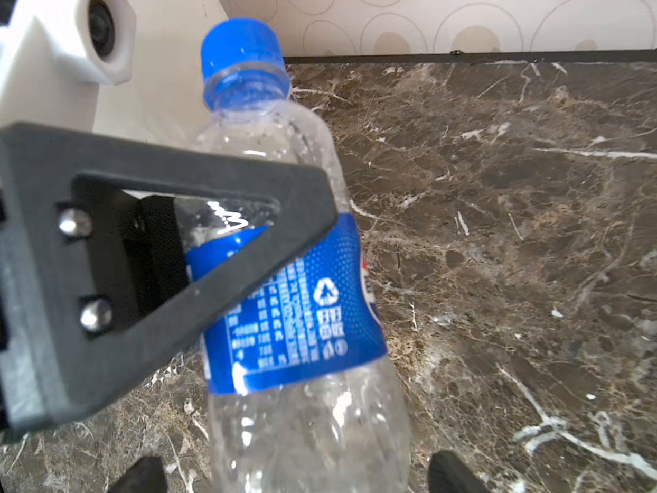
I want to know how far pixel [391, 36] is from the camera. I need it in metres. Roughly 0.511 meters.
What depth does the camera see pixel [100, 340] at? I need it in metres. About 0.074 meters from the camera.
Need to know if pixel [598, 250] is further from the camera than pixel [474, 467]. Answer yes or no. Yes
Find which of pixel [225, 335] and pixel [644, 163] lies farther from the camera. That would be pixel [644, 163].
